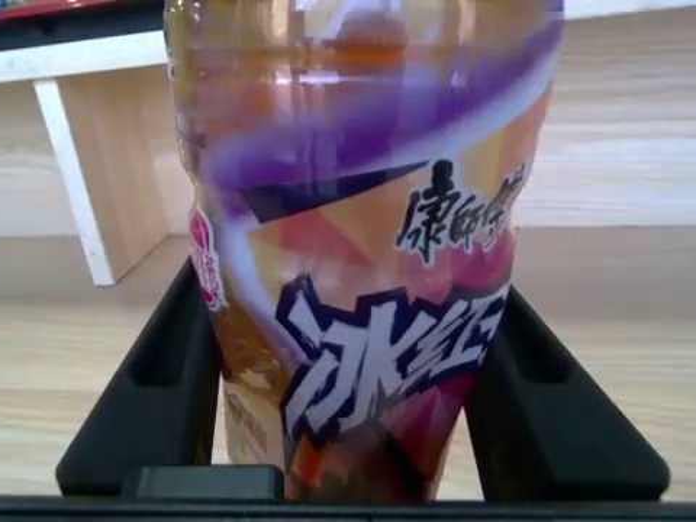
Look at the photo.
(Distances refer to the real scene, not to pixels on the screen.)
1. Can you estimate how far point [277, 345] is from point [284, 408]?
1.4 centimetres.
2. Can you estimate how far point [544, 464] is from point [135, 261]?
40.9 centimetres.
3. Can you estimate how far point [210, 213] is from point [219, 195]?
0.5 centimetres.
4. Could you estimate how far point [210, 213] is from the camera?
7.0 centimetres.
5. Say the depth of point [135, 261].
41.4 centimetres.
6. distance camera point [595, 28]
35.5 centimetres.
7. Tell me if point [544, 464] is nearer to the camera than 4.4 centimetres. True or false?
False.
8. How far into the scene is point [277, 345], counting from the camera?
7.6 centimetres.
